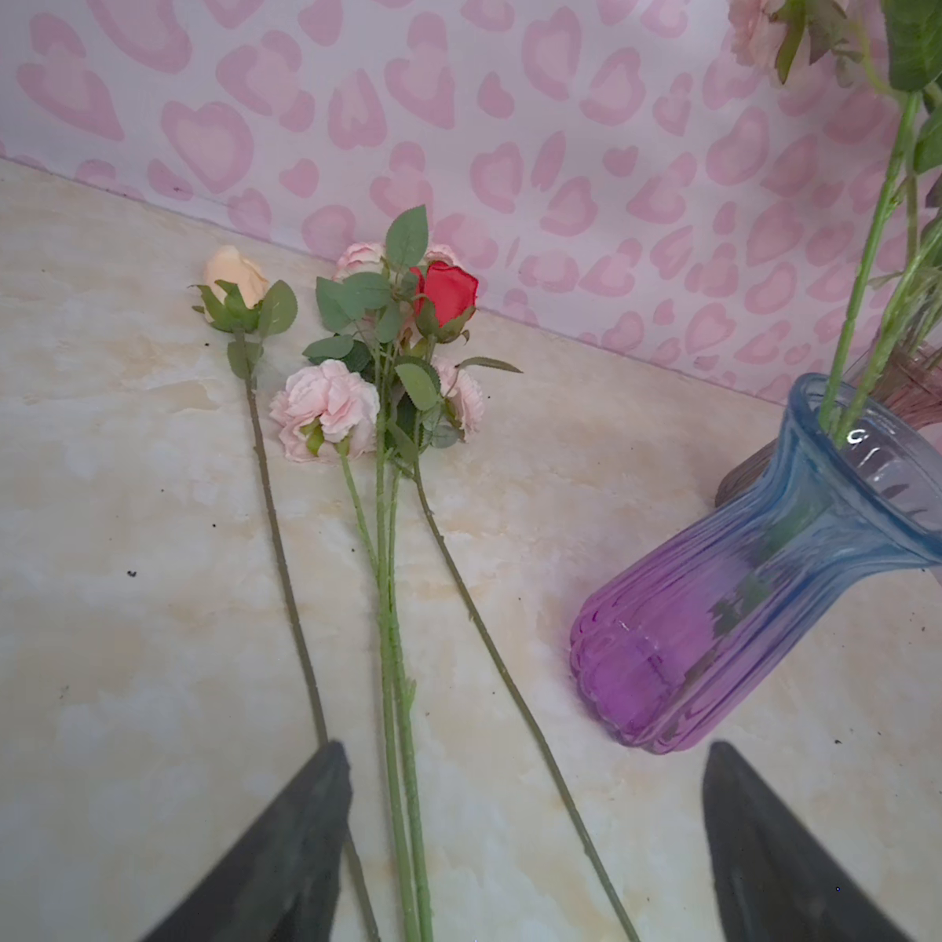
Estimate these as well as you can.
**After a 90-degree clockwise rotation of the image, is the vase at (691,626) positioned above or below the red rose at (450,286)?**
below

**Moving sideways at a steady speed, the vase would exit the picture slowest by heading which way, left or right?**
left

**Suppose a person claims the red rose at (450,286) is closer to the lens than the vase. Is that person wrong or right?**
wrong

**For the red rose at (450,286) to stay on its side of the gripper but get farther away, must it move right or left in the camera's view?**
left

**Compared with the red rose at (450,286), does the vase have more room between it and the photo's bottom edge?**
no

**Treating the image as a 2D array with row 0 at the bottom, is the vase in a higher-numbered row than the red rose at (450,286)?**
no

